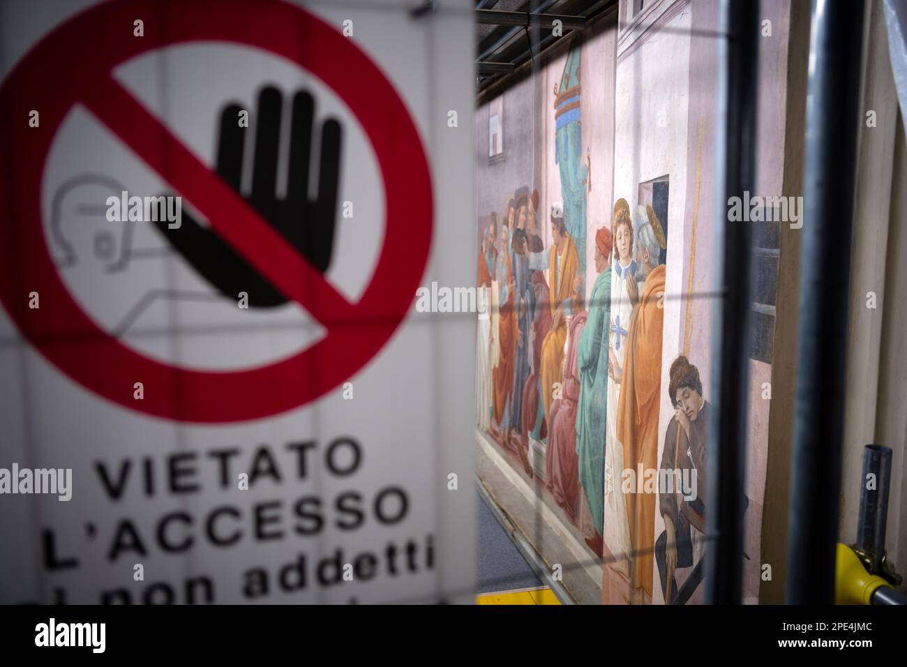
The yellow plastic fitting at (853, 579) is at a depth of 87 cm.
